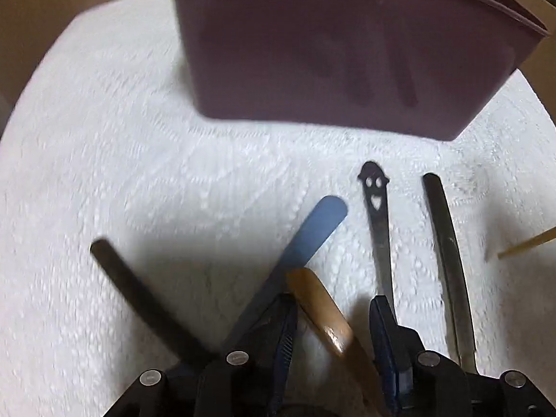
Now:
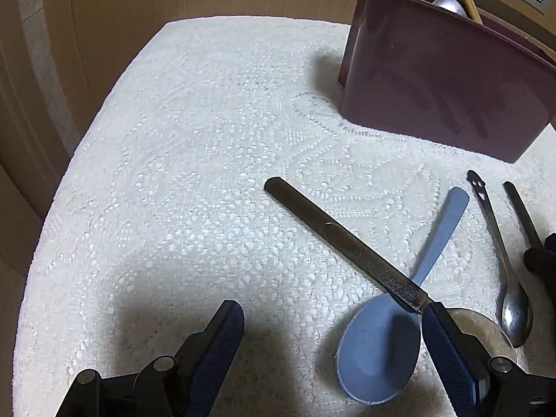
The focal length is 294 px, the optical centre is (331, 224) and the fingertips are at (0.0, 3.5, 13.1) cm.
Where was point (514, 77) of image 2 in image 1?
[441, 22]
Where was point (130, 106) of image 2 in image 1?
[16, 138]
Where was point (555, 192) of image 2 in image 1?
[516, 177]
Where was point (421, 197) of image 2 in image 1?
[269, 217]
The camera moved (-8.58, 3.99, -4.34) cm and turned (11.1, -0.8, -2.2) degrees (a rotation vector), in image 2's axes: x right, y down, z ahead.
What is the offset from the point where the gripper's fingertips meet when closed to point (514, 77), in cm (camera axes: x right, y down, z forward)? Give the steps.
In image 1: (441, 22)
Lens distortion: too large to triangulate
Depth by eye ~ 15.8 cm
Right of the camera ~ 12.9 cm
Down from the camera ~ -10.4 cm
Offset = (right, down, depth) - fingertips = (12.9, -10.4, 15.8) - (0.0, 3.5, 13.1) = (12.9, -13.9, 2.7) cm
Between the fingers? no
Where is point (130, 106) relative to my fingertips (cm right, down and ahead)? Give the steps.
In image 1: (16, 138)
Lens distortion: too large to triangulate
Depth by eye ~ 17.6 cm
Right of the camera ~ -15.7 cm
Down from the camera ~ -9.2 cm
Offset = (right, down, depth) - fingertips = (-15.7, -9.2, 17.6) - (0.0, 3.5, 13.1) = (-15.7, -12.7, 4.5) cm
Between the fingers? no
